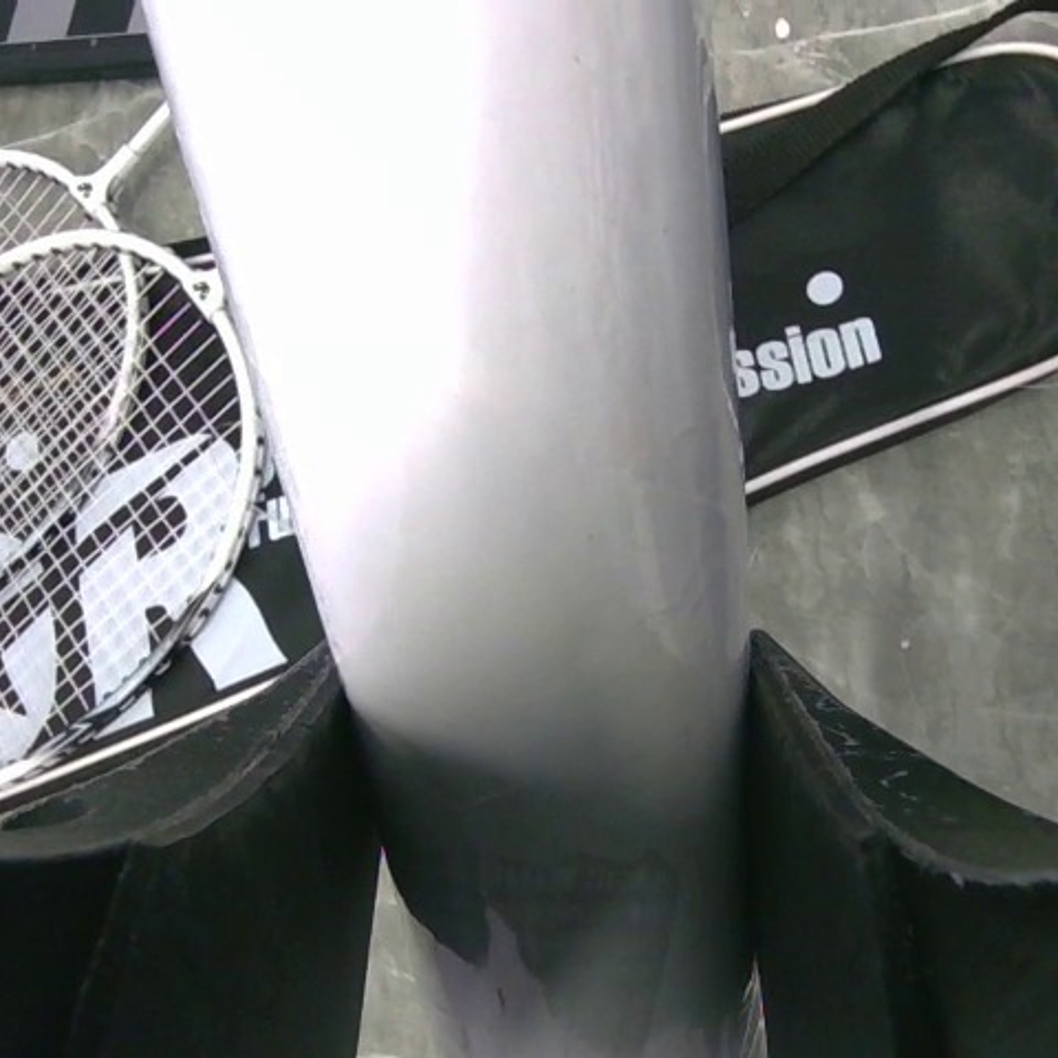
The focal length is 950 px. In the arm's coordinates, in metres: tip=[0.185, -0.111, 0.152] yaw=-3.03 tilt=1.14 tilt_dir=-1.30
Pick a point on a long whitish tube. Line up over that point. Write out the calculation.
Long whitish tube: pixel (450, 148)
Spot straight below the gripper: (575, 646)
Gap right in the image: about 0.017 m (measured in the arm's xy plane; from this camera angle, the point appears left of the landing spot)
Gap up in the image: about 0.035 m
Image right, in the arm's axes = (cos(yaw), sin(yaw)) = (cos(-3.03), sin(-3.03)) = (-0.994, -0.111)
Image up, in the arm's axes = (-sin(yaw), cos(yaw)) = (0.111, -0.994)
Move = gap right * image right + gap up * image up = 0.017 * (-0.994, -0.111) + 0.035 * (0.111, -0.994) = (-0.013, -0.037) m
Goal = tip + move = (0.185, -0.111) + (-0.013, -0.037) = (0.172, -0.148) m
Distance to move = sqrt((-0.013)^2 + (-0.037)^2) = 0.039 m
Lined up to begin with (within 0.02 m)? 0.039 >= 0.02, so no
